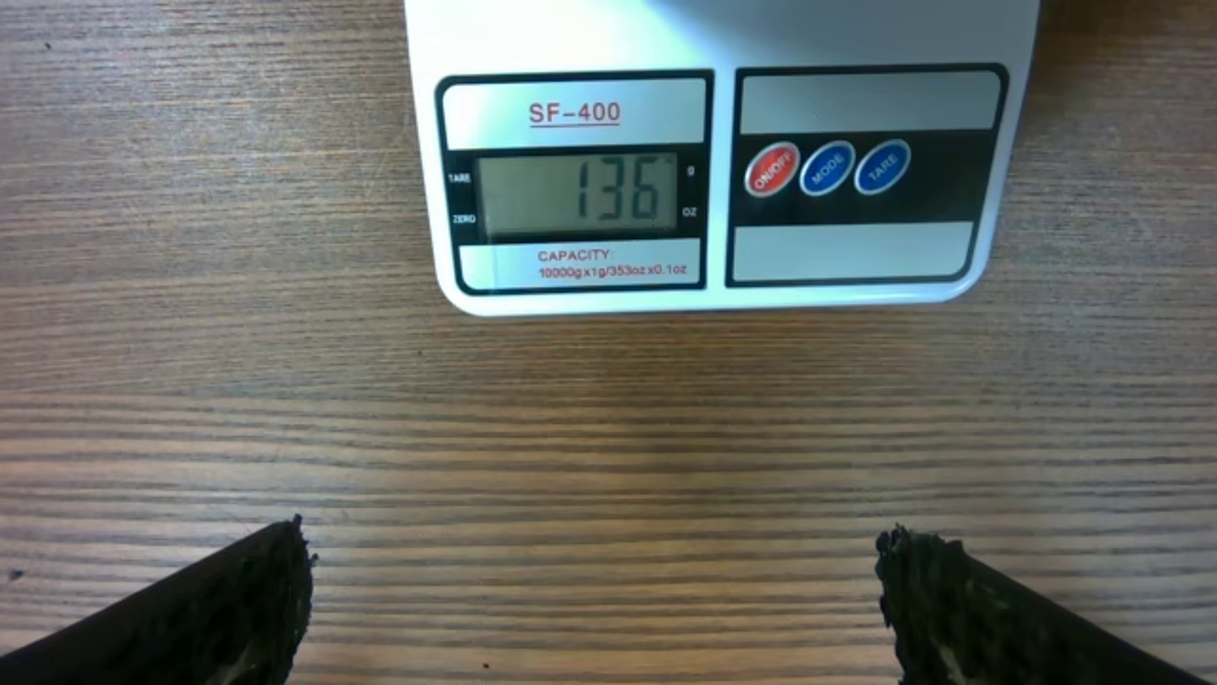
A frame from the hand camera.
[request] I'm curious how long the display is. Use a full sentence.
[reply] Measured end to end, the display is approximately 0.050 metres.
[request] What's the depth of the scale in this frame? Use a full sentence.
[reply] The scale appears at a camera distance of 0.156 metres.
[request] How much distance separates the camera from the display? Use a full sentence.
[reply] From the lens, the display is about 0.160 metres away.
